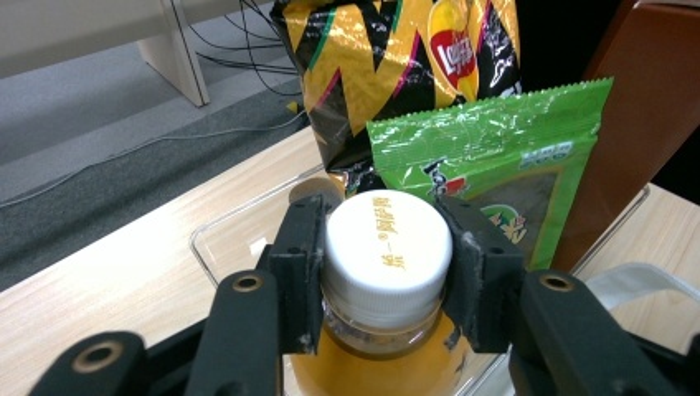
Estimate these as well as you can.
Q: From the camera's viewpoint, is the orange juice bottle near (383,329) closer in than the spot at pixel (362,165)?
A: yes
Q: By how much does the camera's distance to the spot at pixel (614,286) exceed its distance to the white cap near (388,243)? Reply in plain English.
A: 13.4 cm.
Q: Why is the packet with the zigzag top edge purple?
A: It's actually green.
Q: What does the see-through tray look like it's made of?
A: Clear plastic
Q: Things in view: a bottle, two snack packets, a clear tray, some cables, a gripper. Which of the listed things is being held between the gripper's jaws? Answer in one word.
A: Bottle
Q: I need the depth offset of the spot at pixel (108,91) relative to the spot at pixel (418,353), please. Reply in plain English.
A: About 149.8 cm further away.
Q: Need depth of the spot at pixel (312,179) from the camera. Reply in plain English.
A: It's roughly 34.6 cm from the lens.
